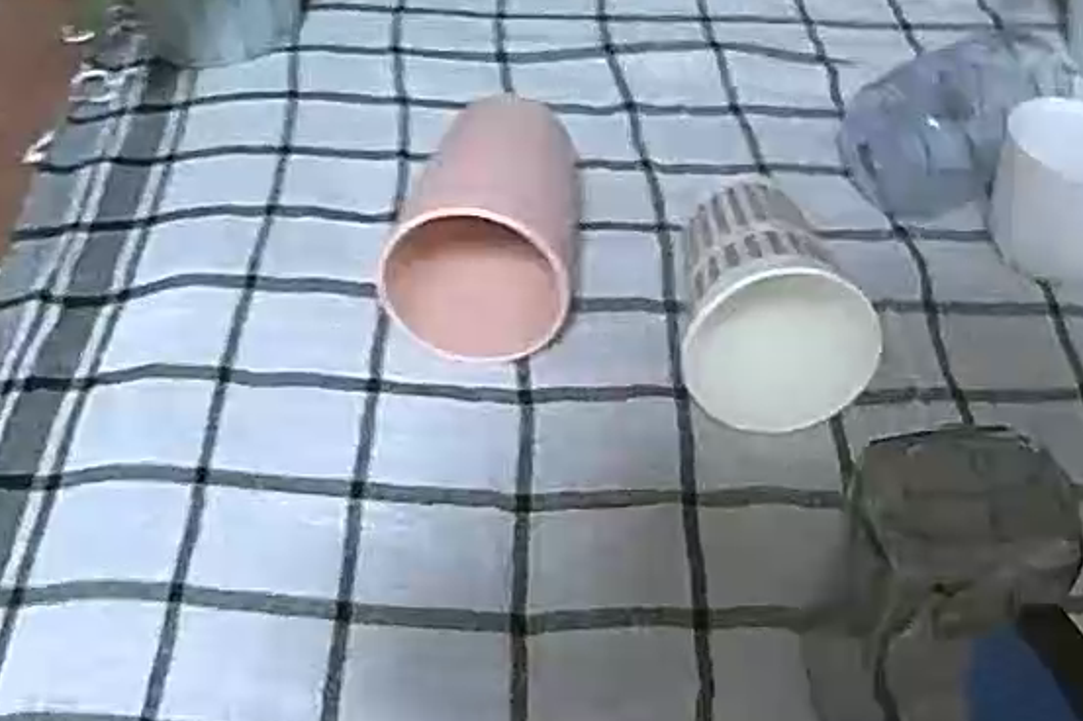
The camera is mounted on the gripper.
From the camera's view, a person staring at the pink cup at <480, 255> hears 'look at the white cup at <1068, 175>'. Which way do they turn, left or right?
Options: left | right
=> right
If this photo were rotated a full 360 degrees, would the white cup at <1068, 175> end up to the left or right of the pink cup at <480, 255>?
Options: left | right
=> right
